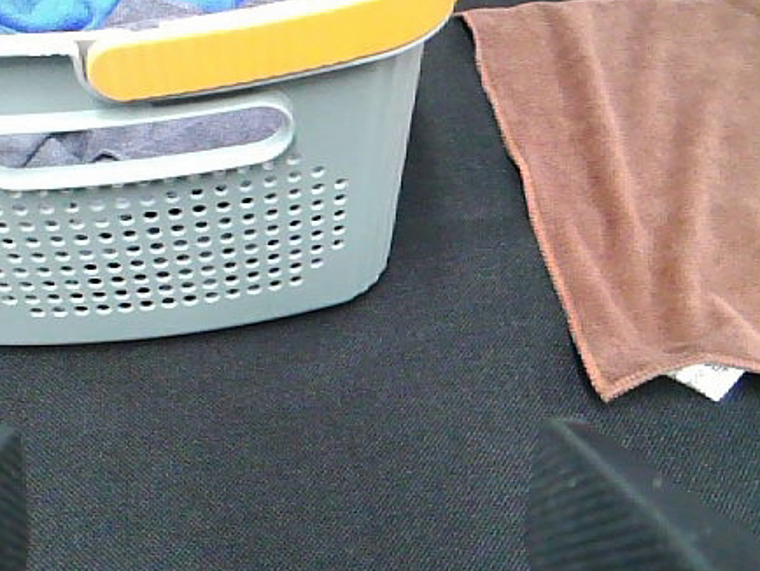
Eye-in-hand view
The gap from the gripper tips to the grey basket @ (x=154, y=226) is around 25.5 centimetres.
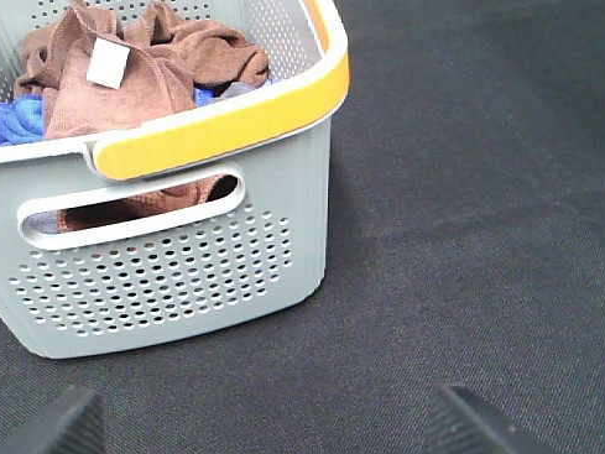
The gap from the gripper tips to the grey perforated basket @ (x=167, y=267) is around 26.1 centimetres.
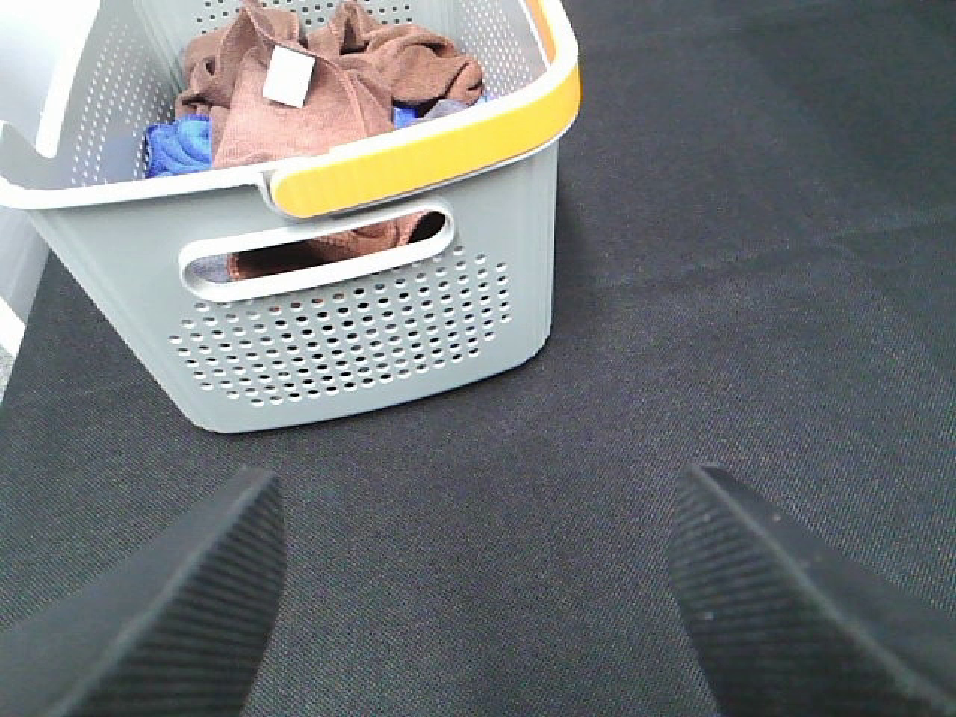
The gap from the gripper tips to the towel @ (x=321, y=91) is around 43.3 centimetres.
